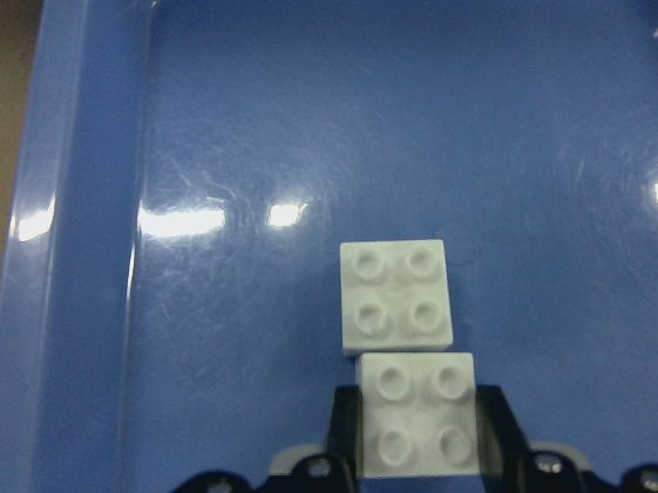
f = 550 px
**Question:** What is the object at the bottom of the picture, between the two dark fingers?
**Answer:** It is a whitish square toy brick with round studs on top.

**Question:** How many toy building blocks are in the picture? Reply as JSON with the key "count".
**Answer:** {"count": 2}

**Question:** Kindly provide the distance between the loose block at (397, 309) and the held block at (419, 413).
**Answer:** around 2.9 centimeters

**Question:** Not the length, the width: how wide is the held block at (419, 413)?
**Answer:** around 3.0 centimeters

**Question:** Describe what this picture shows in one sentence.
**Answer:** A black gripper has its fingers around a pale studded toy block, with a similar block just beyond it on a shiny blue surface with a raised edge.

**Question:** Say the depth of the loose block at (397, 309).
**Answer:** around 15.8 centimeters

